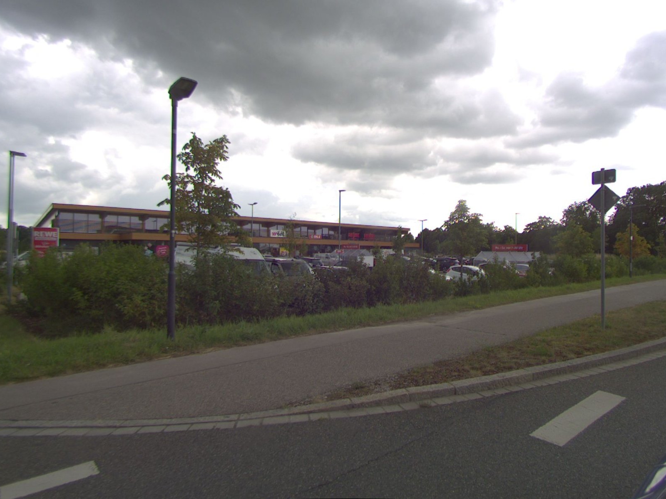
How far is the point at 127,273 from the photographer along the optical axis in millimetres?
10779

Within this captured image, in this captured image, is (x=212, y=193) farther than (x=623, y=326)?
Yes

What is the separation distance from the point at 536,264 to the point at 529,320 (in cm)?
1817

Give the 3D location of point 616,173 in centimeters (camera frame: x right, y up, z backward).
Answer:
(532, 137, -751)

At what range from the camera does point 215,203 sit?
12119 millimetres

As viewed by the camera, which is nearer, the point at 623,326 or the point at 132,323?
the point at 623,326

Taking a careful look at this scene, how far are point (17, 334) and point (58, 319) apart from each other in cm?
111

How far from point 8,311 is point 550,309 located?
1665cm

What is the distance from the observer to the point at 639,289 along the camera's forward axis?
52.9 ft

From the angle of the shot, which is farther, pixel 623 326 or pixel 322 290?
pixel 322 290

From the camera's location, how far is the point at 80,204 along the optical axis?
2400 inches

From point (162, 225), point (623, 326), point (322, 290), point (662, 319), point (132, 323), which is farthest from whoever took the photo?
point (322, 290)

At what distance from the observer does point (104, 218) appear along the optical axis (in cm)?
6513

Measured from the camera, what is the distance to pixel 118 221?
6627cm

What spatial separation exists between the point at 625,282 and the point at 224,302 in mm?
18820

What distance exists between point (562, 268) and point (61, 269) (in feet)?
84.0

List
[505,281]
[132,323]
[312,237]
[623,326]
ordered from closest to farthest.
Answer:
[623,326] → [132,323] → [505,281] → [312,237]

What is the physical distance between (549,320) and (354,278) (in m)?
6.64

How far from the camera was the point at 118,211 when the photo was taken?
6489 cm

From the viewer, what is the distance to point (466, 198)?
2042cm

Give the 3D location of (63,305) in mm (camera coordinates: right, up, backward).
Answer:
(-7104, -1420, -11256)

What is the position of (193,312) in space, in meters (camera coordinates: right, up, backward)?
(-3.38, -1.47, -10.20)

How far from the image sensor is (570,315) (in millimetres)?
9640
